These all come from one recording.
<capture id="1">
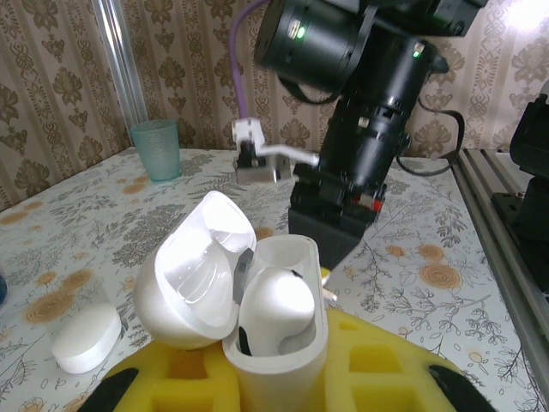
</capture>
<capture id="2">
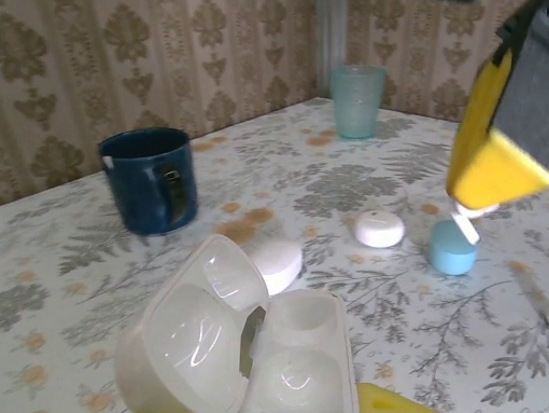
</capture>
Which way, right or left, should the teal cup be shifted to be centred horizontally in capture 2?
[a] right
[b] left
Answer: [b] left
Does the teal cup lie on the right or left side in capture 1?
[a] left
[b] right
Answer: [a] left
